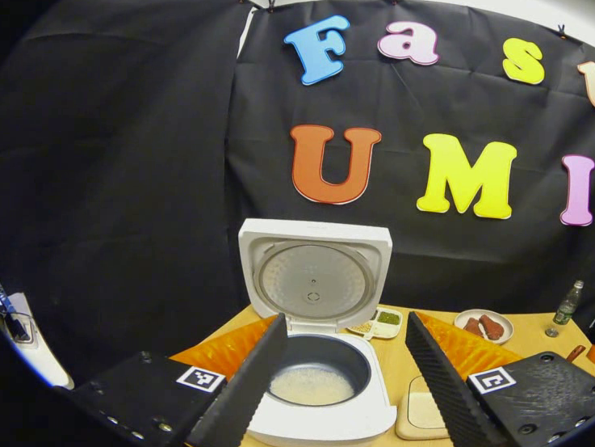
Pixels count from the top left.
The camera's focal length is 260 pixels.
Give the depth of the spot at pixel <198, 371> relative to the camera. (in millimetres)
About 78 mm.
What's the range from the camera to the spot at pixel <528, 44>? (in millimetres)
That's 395 mm.
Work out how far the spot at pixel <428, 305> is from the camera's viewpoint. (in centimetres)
Maybe 75.6 cm.
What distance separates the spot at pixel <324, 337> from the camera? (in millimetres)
Maybe 409 mm.
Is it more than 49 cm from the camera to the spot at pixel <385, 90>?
yep
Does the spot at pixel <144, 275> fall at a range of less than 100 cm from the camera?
yep
